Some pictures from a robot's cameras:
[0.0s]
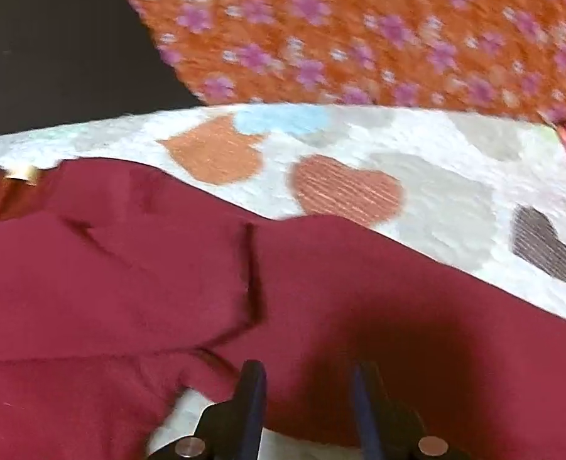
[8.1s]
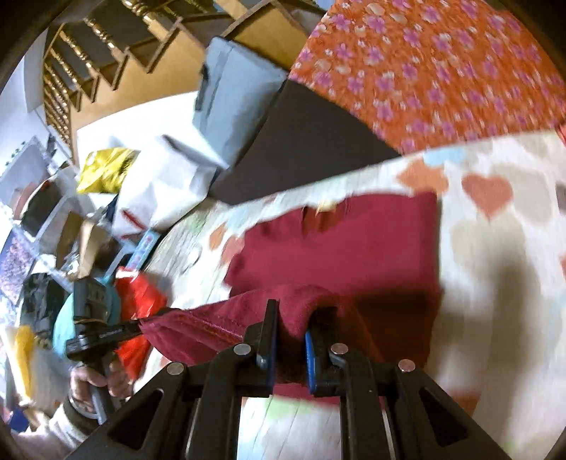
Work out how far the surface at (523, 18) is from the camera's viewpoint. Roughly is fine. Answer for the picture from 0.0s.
293 mm from the camera.
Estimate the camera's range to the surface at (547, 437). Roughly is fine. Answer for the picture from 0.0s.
It's 160 mm away.
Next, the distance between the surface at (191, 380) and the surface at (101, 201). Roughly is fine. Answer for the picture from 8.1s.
roughly 1147 mm
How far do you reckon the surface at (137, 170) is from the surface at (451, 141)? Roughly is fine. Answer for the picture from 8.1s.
I get 945 mm.
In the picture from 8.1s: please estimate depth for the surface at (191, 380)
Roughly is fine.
Approximately 65 mm.
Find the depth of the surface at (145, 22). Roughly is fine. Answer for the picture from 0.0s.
Approximately 339 mm.
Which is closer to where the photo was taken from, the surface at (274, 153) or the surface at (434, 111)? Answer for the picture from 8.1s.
The surface at (434, 111) is nearer the lens.
